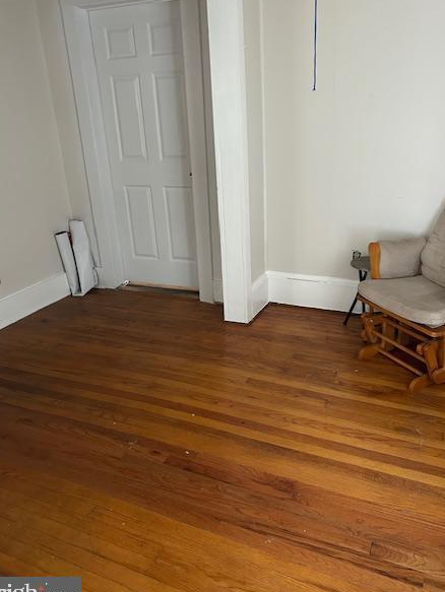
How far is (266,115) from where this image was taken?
3196mm

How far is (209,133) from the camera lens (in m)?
3.29

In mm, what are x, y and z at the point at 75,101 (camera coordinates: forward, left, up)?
(3681, 1113, 1479)

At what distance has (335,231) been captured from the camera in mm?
3266

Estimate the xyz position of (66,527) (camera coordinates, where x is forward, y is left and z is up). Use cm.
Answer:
(179, 57, -84)

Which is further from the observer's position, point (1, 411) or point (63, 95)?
point (63, 95)

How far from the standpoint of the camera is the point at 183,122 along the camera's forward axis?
3.52 metres

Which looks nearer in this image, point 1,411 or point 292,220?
point 1,411

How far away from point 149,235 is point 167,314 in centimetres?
76

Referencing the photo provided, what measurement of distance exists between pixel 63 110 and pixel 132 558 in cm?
325

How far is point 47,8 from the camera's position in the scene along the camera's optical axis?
3.50 metres

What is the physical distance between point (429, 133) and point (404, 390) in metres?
1.48

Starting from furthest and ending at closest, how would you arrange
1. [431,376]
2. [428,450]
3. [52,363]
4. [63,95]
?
[63,95] > [52,363] > [431,376] > [428,450]

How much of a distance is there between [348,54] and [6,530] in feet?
9.68

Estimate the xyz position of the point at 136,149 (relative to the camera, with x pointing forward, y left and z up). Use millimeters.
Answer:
(3744, 660, 1125)

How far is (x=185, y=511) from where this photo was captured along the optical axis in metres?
1.84

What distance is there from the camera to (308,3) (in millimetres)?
2881

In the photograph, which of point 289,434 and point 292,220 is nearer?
point 289,434

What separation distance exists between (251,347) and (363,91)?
1674 mm

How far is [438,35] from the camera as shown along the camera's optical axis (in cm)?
264

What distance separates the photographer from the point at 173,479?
78.4 inches

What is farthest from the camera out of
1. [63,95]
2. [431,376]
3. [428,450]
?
[63,95]

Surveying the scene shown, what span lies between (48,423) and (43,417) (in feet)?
0.22
